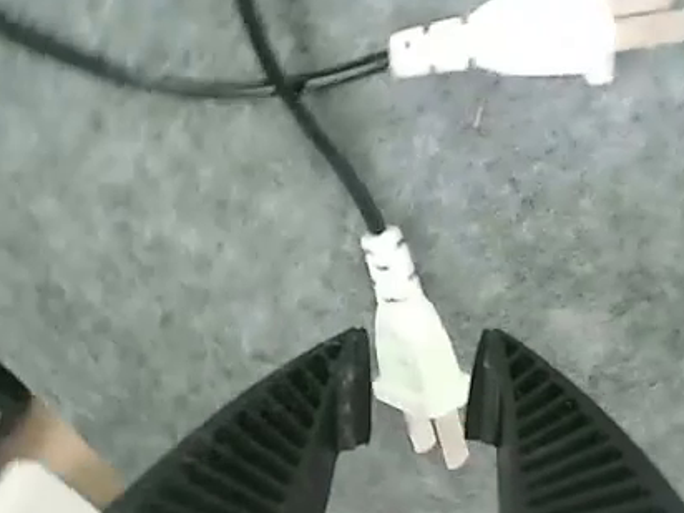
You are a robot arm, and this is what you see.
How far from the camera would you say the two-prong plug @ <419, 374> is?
Roughly 0.154 m.
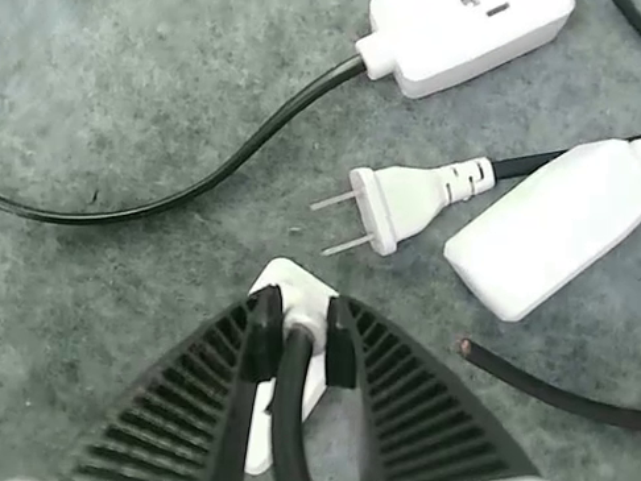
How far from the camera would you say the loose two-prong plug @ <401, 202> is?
Roughly 0.158 m.
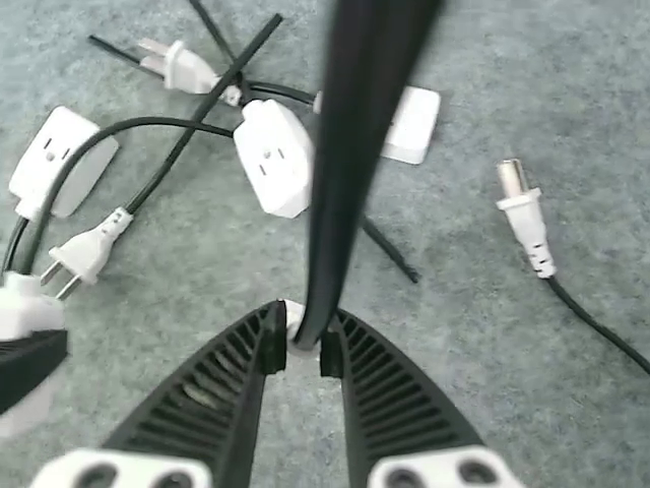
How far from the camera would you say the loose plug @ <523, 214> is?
Roughly 0.198 m.
